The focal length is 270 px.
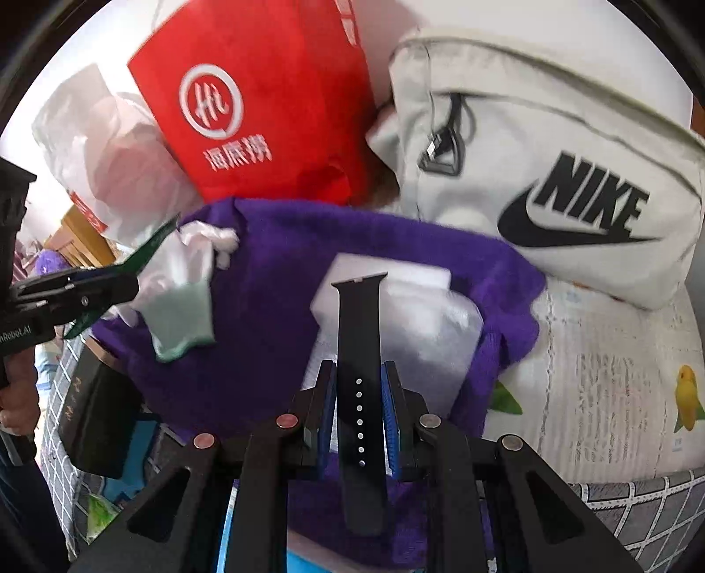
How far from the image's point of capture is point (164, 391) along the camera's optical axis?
0.539 ft

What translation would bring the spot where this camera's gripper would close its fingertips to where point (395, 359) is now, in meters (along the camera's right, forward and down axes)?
(0.019, 0.012, -0.005)

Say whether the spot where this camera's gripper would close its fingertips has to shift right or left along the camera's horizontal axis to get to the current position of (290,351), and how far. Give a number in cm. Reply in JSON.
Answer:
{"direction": "left", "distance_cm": 4.9}

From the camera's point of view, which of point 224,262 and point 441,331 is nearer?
point 441,331

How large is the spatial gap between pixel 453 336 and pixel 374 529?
0.10m

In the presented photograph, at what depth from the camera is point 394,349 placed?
5.60 inches

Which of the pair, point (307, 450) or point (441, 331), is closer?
point (307, 450)

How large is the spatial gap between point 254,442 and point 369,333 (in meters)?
0.08

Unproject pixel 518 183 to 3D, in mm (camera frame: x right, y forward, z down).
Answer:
(103, 141, -75)

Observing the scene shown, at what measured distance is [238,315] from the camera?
216 mm

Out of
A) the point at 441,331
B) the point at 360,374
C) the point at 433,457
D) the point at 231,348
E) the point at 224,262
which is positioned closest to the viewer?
the point at 433,457

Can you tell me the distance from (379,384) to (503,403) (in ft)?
0.29

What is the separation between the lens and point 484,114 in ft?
0.44

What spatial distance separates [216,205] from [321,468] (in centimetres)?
31.6

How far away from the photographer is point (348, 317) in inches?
5.41

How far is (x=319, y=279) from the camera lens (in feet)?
0.72

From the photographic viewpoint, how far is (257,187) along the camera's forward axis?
0.854ft

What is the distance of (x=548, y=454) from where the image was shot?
115 mm

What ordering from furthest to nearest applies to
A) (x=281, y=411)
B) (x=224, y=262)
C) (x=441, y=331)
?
(x=224, y=262) > (x=281, y=411) > (x=441, y=331)

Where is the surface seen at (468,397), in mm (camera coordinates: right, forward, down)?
(56, 123, 50)

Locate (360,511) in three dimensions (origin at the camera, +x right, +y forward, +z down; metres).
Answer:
(0.001, 0.088, 0.087)

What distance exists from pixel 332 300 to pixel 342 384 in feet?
0.21

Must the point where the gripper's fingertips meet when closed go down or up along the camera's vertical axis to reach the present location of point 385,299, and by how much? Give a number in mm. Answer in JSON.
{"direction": "up", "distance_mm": 37}

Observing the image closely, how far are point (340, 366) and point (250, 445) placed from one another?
61 mm

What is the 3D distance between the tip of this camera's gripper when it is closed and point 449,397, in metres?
0.05

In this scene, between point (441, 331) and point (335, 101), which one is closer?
point (441, 331)

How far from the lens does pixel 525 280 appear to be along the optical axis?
0.16 metres
